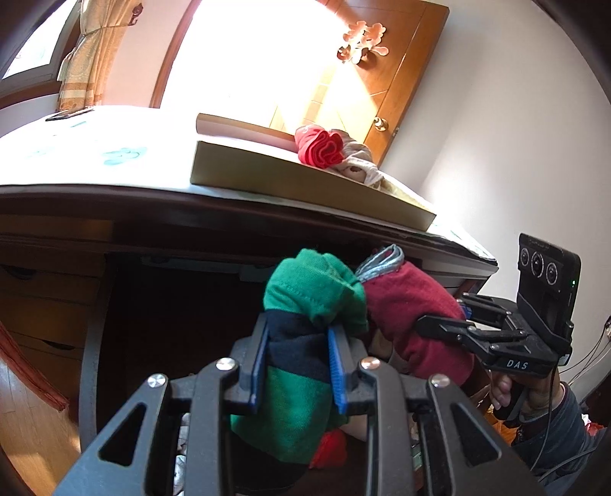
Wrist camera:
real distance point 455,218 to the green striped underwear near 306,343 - 110.2 cm.
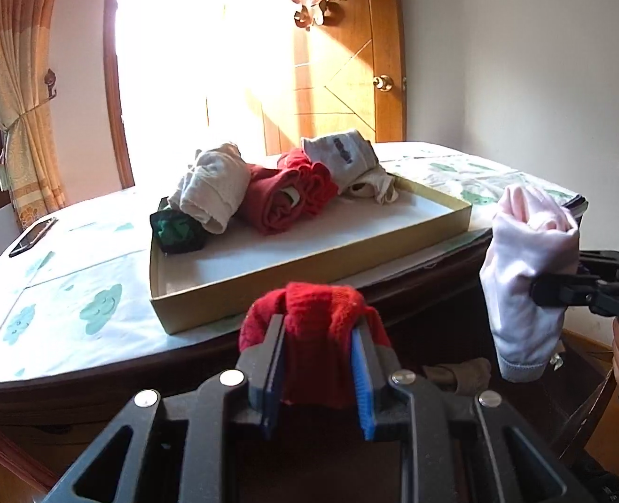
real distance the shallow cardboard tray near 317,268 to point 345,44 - 112.5 cm.
